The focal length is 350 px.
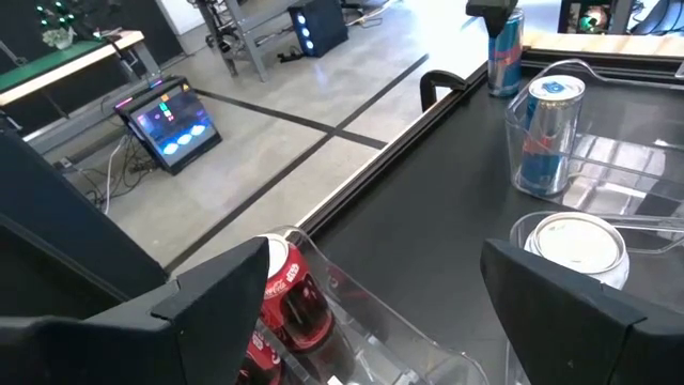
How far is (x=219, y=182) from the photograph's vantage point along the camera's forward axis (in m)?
2.251

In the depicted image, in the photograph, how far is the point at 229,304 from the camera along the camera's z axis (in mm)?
78

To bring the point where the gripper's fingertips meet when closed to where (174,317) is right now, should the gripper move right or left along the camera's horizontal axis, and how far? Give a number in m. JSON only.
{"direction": "left", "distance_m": 0.040}

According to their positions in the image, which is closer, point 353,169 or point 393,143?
point 393,143

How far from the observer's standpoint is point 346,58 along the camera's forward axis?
321.4 centimetres

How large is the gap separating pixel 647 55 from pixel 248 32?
10.407ft

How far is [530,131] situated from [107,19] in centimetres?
314.0

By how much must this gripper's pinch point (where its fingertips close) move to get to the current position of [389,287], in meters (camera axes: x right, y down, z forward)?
(0.041, 0.088, 0.297)

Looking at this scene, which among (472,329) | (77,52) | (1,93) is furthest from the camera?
(77,52)

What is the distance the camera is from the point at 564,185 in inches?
16.93

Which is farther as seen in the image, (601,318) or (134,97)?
(134,97)

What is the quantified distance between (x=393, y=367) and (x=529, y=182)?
0.280m

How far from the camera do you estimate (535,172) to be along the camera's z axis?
1.373 ft

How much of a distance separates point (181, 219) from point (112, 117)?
99.0 centimetres

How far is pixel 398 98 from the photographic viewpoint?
2.431 metres

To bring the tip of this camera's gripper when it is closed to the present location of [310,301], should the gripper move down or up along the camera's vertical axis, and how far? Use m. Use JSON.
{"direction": "down", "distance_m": 0.082}

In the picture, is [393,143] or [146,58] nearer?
[393,143]

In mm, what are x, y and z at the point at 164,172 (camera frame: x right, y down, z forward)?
(-1340, -169, 2541)

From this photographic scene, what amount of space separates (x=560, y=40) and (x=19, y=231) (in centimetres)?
135.1

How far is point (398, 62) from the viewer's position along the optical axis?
286.9cm

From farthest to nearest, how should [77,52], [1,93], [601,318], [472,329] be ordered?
[77,52]
[1,93]
[472,329]
[601,318]

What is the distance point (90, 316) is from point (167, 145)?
155.7 centimetres

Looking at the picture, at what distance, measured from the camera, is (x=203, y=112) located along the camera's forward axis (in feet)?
8.253

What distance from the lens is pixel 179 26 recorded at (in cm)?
432.0

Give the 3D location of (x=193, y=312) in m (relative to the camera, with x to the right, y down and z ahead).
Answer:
(-0.028, 0.022, 0.064)

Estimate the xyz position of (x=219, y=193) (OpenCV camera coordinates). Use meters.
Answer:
(-0.790, -0.016, 2.167)

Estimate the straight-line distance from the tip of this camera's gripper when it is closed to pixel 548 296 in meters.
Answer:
0.048
